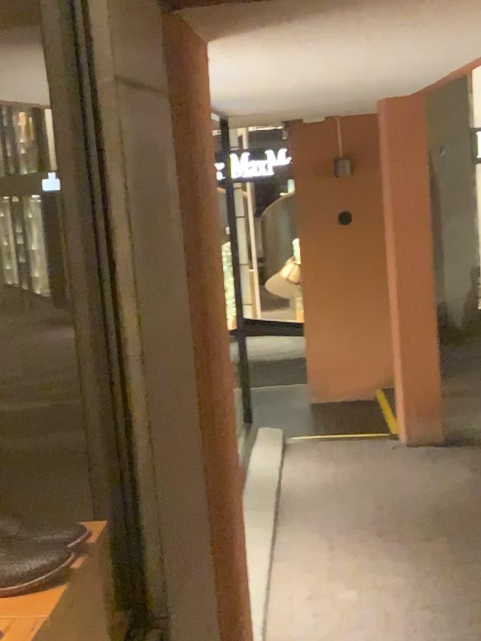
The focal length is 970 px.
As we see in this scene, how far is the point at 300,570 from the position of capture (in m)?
4.55

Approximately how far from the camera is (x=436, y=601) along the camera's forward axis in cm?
410

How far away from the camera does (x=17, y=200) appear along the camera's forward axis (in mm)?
1722

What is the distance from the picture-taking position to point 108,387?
5.79 feet

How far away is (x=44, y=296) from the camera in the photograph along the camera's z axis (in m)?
1.75

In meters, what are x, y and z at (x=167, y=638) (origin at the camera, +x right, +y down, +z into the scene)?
(-0.14, 0.61, 1.90)

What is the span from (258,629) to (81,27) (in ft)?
9.29

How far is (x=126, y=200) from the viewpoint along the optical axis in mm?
1767

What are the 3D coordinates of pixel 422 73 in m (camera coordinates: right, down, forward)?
(0.85, -1.16, 4.50)

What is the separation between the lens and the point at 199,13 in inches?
86.9

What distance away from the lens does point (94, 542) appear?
1738 mm

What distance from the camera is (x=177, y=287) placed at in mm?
2093

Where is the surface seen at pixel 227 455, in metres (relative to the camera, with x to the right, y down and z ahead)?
(-0.04, 0.37, 2.71)
